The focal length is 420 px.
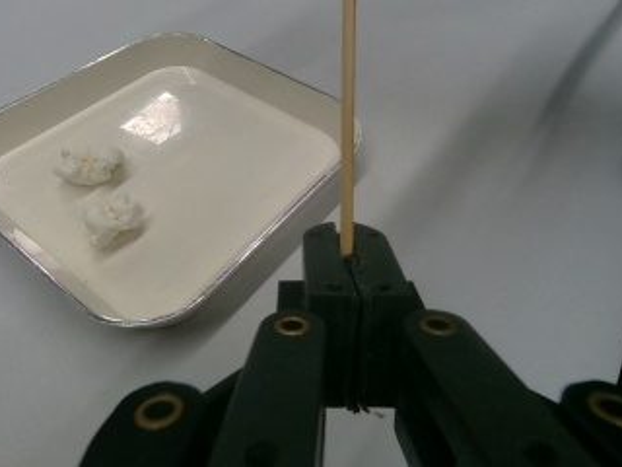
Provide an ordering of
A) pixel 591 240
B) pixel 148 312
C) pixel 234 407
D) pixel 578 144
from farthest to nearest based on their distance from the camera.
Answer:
1. pixel 578 144
2. pixel 591 240
3. pixel 148 312
4. pixel 234 407

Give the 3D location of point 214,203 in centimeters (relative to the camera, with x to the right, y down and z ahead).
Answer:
(-4.4, -1.4, 19.2)

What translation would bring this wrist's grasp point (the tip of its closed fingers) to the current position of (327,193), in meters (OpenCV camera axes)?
(0.002, -0.026, 0.087)

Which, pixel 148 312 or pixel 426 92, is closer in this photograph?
pixel 148 312

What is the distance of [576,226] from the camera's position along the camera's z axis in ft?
0.643

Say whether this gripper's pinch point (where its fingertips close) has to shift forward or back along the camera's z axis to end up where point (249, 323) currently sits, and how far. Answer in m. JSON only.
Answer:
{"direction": "forward", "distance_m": 0.046}

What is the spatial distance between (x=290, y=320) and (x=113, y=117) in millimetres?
199

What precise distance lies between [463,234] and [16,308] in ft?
0.612

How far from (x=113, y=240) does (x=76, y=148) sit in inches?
1.95

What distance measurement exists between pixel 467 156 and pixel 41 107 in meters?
0.221

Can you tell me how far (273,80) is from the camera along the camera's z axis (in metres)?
0.229

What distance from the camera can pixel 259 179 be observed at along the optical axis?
202 mm

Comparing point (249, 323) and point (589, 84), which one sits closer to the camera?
point (249, 323)

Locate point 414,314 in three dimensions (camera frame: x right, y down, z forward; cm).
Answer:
(1.8, 1.4, 7.3)

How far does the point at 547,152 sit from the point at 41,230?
0.250 meters

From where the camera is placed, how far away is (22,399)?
0.138 metres

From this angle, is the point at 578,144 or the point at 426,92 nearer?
the point at 578,144

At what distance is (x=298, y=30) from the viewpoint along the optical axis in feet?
0.967

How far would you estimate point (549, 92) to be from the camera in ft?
0.852

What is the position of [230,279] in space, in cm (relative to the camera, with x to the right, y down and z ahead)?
(-3.0, 1.7, 15.5)

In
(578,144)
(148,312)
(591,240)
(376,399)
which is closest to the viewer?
(376,399)

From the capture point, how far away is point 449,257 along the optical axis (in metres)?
0.183

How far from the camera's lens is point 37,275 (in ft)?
0.547

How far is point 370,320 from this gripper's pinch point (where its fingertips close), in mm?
38

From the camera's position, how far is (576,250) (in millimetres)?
188

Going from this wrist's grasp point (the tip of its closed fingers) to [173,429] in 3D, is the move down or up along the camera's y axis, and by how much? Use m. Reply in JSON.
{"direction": "down", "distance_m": 0.018}

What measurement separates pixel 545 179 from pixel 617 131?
0.218 feet
